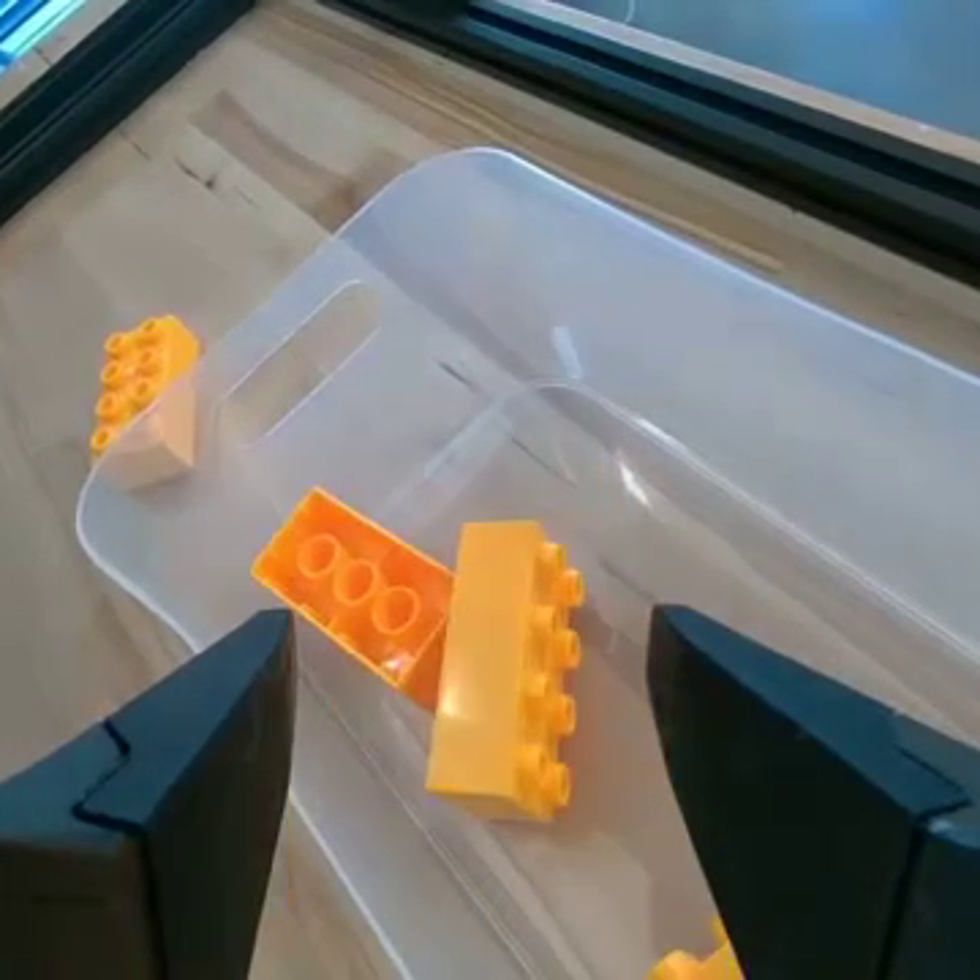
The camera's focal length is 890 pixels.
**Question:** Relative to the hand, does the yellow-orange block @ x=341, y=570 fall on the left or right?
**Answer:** Left.

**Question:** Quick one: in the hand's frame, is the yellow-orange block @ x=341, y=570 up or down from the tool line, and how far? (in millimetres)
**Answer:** 49 mm down.

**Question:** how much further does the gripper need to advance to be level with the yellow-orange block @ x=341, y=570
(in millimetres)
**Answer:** Approximately 124 mm.

